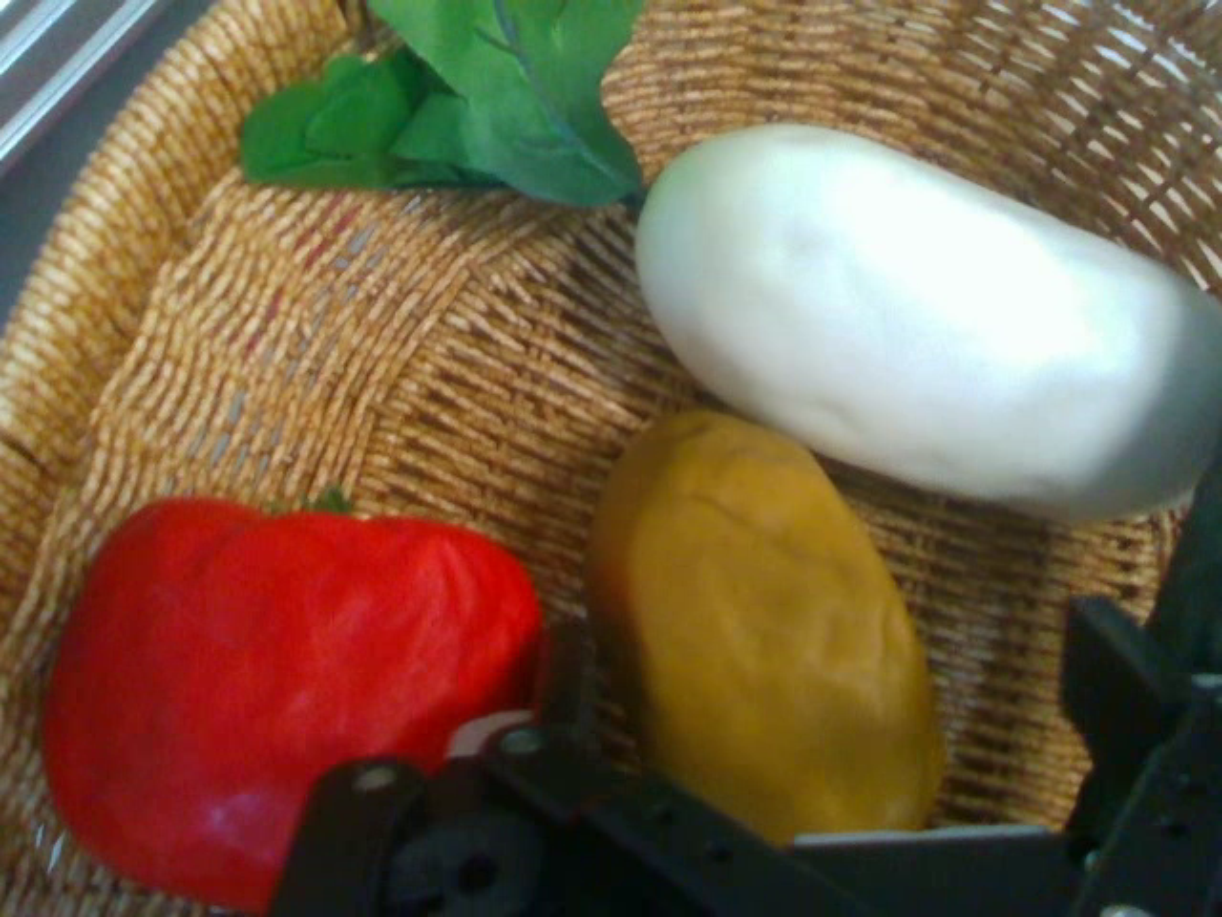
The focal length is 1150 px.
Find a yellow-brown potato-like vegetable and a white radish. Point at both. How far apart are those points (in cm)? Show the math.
Yellow-brown potato-like vegetable: at (764, 612), depth ≈ 18.8 cm
White radish: at (917, 316), depth ≈ 20.9 cm
Difference in the image plane ≈ 5.9 cm
Depth difference = 20.9 - 18.8 = 2.1 cm
Total distance = √(difference in the image plane² + depth difference²) = √(5.9² + 2.1²) = 6.3 cm
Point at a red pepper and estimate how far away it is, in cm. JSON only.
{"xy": [270, 690], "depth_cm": 16.8}
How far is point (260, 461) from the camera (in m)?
0.234
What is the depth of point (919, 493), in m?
0.256
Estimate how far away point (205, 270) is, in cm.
21.4
